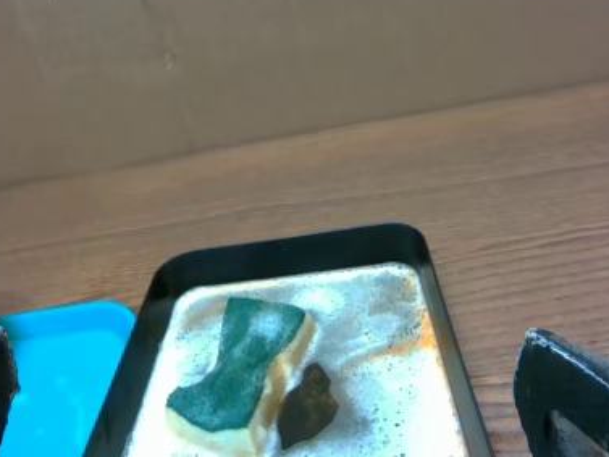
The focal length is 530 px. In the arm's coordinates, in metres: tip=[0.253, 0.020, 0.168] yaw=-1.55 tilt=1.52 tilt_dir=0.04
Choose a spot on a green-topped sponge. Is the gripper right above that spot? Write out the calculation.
Green-topped sponge: pixel (222, 410)
Where the gripper would land: below the picture
Offset right in the picture ≈ -0.056 m
Offset up in the picture ≈ 0.108 m
Picture right, in the arm's axes = (cos(yaw), sin(yaw)) = (cos(-1.55), sin(-1.55)) = (0.021, -1.000)
Picture up, in the arm's axes = (-sin(yaw), cos(yaw)) = (1.000, 0.021)
Move = offset right * picture right + offset up * picture up = -0.056 * (0.021, -1.000) + 0.108 * (1.000, 0.021) = (0.107, 0.058) m
Goal = tip + move = (0.253, 0.020) + (0.107, 0.058) = (0.360, 0.078) m
Length of the move = sqrt(0.107^2 + 0.058^2) = 0.122 m
Lined up (within 0.02 m)? 0.122 >= 0.02, so no
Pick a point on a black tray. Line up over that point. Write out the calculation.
Black tray: pixel (380, 244)
Where the gripper would land: below the picture
Offset right in the picture ≈ 0.045 m
Offset up in the picture ≈ 0.229 m
Picture right, in the arm's axes = (cos(yaw), sin(yaw)) = (cos(-1.55), sin(-1.55)) = (0.021, -1.000)
Picture up, in the arm's axes = (-sin(yaw), cos(yaw)) = (1.000, 0.021)
Move = offset right * picture right + offset up * picture up = 0.045 * (0.021, -1.000) + 0.229 * (1.000, 0.021) = (0.230, -0.040) m
Goal = tip + move = (0.253, 0.020) + (0.230, -0.040) = (0.483, -0.020) m
Length of the move = sqrt(0.230^2 + (-0.040)^2) = 0.233 m
Already lined up (within 0.02 m)? 0.233 >= 0.02, so no
